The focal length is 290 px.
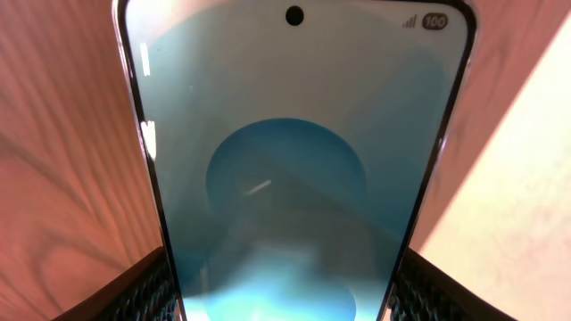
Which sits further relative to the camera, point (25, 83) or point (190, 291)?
point (25, 83)

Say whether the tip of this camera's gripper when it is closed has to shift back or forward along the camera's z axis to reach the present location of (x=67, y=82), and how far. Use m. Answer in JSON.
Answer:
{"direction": "forward", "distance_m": 0.073}

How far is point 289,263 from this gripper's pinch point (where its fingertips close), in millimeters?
11

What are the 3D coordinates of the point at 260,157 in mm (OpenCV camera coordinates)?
(-6, -1, 70)

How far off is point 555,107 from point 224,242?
470 millimetres

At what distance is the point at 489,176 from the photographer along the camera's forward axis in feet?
1.57

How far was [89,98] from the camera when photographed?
0.18m

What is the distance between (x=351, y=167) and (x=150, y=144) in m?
0.05

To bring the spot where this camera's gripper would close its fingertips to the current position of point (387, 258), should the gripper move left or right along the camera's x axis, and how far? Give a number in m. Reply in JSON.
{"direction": "right", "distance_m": 0.030}

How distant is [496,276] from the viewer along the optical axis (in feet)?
1.72

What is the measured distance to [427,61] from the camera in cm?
5.9

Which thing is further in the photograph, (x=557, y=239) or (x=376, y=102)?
(x=557, y=239)

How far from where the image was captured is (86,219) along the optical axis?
0.23 meters

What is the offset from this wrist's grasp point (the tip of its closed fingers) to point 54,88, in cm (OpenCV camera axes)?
(-13.6, -7.6, 7.3)

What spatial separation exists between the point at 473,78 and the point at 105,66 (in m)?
0.36

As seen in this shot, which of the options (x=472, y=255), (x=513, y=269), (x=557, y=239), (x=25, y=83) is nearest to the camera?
(x=25, y=83)

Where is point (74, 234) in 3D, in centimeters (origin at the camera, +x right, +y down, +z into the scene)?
(-17.8, 6.1, 23.9)

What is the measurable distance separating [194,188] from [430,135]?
0.192 ft

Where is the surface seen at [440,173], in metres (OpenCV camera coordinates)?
(0.241, 0.019, 0.456)

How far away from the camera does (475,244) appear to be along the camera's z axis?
1.791ft

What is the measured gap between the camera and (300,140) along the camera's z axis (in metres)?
0.07

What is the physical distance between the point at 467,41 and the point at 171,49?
0.06 m

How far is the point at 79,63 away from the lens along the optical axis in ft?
0.54

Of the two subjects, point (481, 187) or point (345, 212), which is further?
point (481, 187)

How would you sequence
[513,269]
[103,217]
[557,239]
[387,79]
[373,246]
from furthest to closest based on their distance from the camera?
[513,269]
[557,239]
[103,217]
[373,246]
[387,79]

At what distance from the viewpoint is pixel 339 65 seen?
5.9cm
